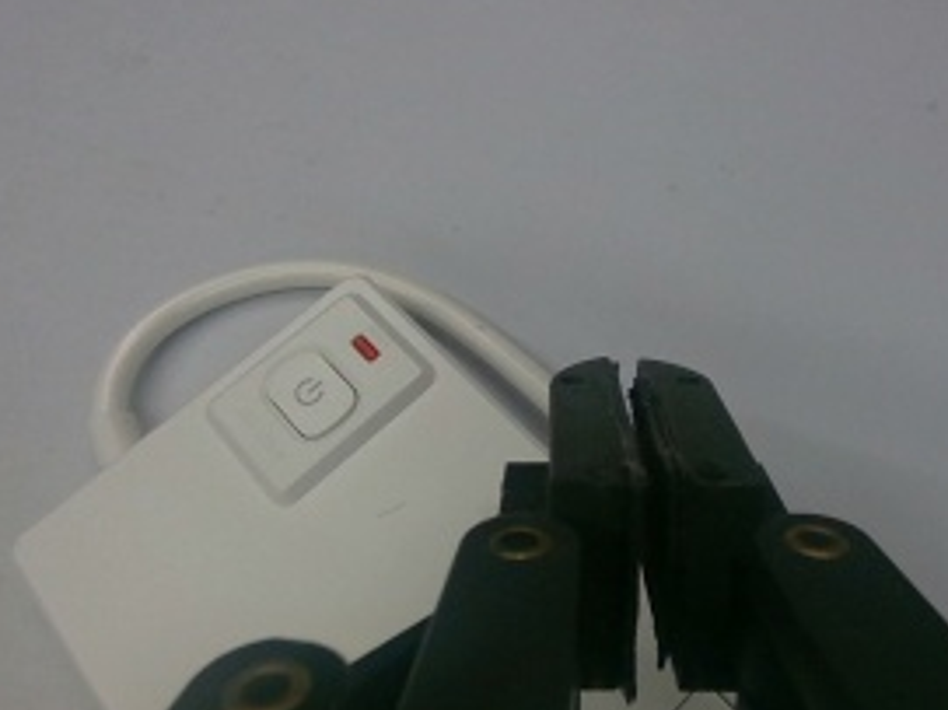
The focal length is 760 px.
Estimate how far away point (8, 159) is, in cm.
21.8
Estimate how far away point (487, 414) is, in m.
0.147
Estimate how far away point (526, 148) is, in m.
0.207
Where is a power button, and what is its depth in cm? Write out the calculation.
Position in the image: (316, 400)
Endpoints: (285, 417), (334, 368)
Apparent size = √((334 - 285)² + (417 - 368)²) = 69 px
True size ≈ 1.3 cm
Depth = focal length · true size / apparent size = 760 · 1.3 / 69 = 14.3 cm
